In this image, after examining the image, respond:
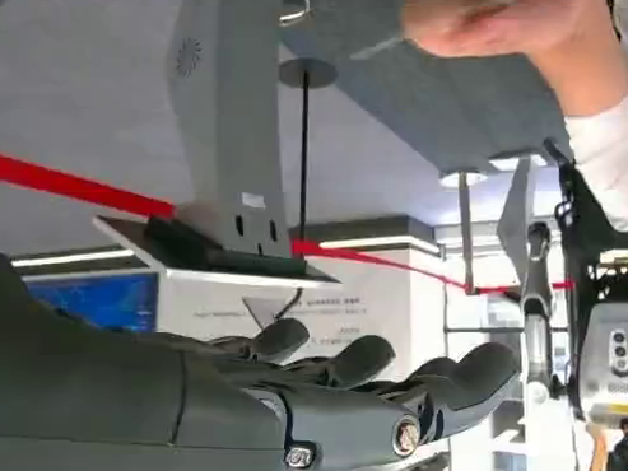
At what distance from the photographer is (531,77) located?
8.099ft

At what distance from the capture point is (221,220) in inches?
46.20

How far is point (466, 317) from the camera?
595.5 cm

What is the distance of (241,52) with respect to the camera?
130.8 cm

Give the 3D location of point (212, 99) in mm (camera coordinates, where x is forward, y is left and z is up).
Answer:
(1236, 224, 301)

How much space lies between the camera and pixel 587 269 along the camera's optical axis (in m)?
1.79

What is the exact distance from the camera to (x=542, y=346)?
1.80 metres

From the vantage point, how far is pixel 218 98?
48.86 inches

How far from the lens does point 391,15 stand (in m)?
2.04

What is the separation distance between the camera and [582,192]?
70.17 inches
